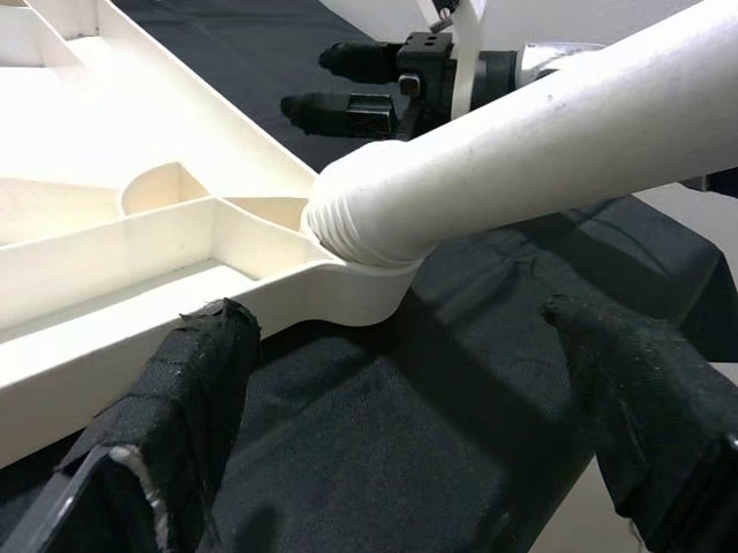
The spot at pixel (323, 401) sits 22 centimetres from the camera.
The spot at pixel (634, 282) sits 36 centimetres from the camera.
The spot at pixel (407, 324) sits 27 centimetres from the camera.
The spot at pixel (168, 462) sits 6 centimetres from the camera.
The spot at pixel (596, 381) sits 8 centimetres from the camera.
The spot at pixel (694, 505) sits 6 centimetres from the camera.
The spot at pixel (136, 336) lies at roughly 16 centimetres from the camera.
